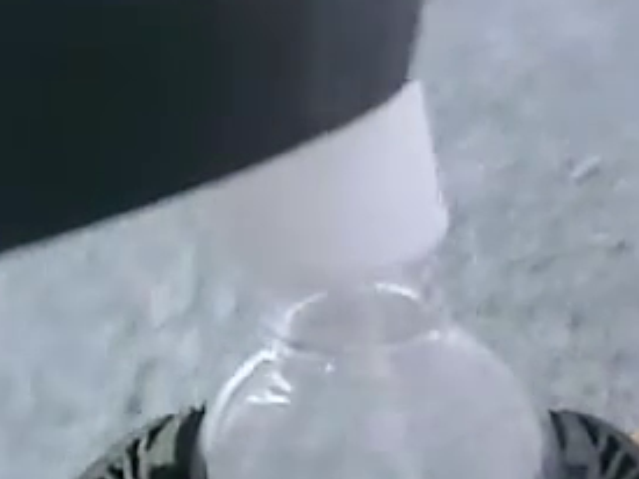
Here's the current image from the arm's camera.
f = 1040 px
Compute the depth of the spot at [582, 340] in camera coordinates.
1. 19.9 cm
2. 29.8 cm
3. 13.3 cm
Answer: 2. 29.8 cm
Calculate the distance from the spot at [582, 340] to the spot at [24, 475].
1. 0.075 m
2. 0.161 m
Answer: 2. 0.161 m
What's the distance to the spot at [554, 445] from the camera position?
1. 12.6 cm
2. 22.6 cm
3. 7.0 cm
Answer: 1. 12.6 cm
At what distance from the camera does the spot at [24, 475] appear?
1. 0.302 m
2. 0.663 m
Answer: 1. 0.302 m
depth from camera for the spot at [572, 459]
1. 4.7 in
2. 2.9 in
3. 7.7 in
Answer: 1. 4.7 in
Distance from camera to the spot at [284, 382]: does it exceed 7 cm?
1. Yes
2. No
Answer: 1. Yes
